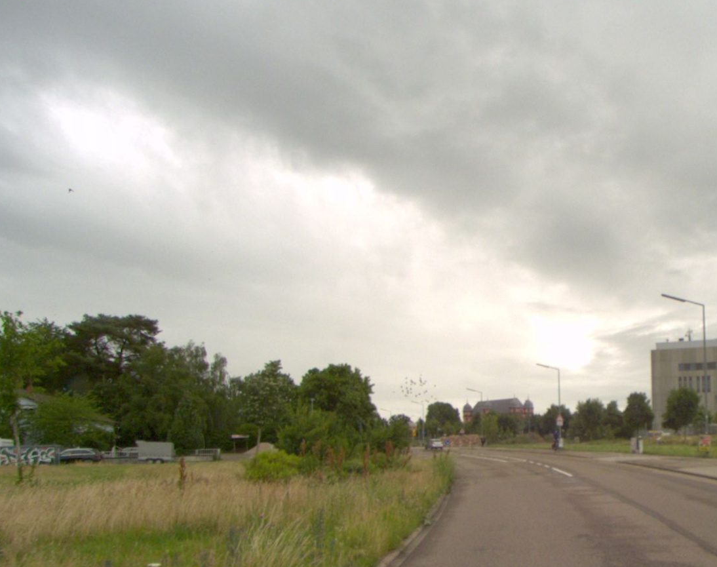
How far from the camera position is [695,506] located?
10906 millimetres

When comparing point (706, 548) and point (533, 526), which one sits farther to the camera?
point (533, 526)

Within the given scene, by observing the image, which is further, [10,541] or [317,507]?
[317,507]

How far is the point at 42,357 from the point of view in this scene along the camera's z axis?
24548mm

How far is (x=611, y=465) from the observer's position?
27.4 m

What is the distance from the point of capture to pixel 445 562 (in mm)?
7764

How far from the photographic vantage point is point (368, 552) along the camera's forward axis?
7.86 meters

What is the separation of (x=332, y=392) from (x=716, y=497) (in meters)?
55.9

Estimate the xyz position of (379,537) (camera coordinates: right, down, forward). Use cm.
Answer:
(21, 347, 821)

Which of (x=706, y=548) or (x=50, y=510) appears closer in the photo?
(x=706, y=548)

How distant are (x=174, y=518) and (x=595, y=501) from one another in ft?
29.8

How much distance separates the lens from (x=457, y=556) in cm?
820

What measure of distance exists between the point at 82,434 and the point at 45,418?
10.3ft

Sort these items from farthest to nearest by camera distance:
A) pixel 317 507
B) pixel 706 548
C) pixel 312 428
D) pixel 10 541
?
pixel 312 428
pixel 317 507
pixel 10 541
pixel 706 548

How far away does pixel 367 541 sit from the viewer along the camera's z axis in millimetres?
8067

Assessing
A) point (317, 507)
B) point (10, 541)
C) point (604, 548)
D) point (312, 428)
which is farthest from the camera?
point (312, 428)

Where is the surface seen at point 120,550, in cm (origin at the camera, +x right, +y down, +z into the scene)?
(-328, 380, 931)

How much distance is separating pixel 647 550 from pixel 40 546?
8850mm

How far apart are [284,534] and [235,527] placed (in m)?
0.73

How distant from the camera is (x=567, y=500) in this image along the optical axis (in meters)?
13.4

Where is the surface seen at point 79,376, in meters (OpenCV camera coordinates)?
(-34.77, 13.42, 94.23)

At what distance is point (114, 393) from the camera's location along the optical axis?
9130 cm

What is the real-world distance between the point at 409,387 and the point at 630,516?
133 feet
